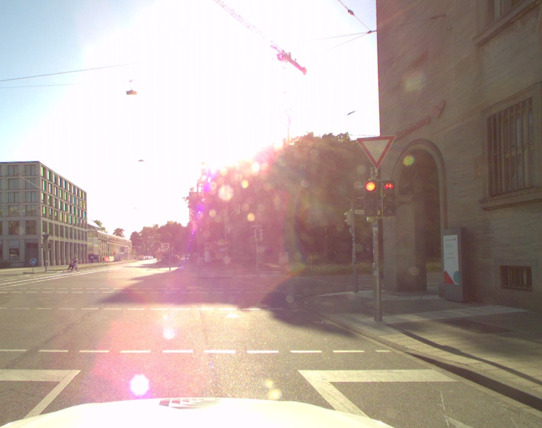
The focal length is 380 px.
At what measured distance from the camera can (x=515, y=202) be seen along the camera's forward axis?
10058mm

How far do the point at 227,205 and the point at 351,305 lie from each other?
1456 inches

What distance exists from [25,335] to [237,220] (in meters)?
38.6

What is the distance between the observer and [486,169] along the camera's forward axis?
36.0 feet

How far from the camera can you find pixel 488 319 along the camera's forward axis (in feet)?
28.8

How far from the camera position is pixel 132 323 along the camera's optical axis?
8.11 meters

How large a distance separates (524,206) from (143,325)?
8862 millimetres

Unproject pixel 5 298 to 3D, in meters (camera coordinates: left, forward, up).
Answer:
(9.92, 12.09, -3.04)

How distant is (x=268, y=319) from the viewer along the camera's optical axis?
30.8 feet

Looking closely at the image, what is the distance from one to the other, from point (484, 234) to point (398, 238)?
13.3 feet

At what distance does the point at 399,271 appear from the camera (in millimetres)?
14823

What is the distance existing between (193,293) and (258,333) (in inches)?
331

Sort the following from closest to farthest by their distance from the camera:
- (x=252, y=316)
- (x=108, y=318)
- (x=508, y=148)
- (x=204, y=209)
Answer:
1. (x=108, y=318)
2. (x=252, y=316)
3. (x=508, y=148)
4. (x=204, y=209)

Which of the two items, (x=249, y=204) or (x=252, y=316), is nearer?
(x=252, y=316)

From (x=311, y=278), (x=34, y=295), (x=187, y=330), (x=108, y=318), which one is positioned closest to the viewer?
(x=187, y=330)

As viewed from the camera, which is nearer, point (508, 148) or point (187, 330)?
point (187, 330)

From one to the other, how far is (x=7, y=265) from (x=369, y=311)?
7638cm

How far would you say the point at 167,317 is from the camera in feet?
30.3

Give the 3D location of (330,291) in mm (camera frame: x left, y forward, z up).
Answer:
(-2277, 16685, -3268)

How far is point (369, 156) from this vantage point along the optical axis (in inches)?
376

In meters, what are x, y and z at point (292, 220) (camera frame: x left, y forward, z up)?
(-1.86, 43.95, -0.84)

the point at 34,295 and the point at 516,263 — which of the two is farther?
the point at 34,295

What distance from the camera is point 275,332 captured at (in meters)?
7.79
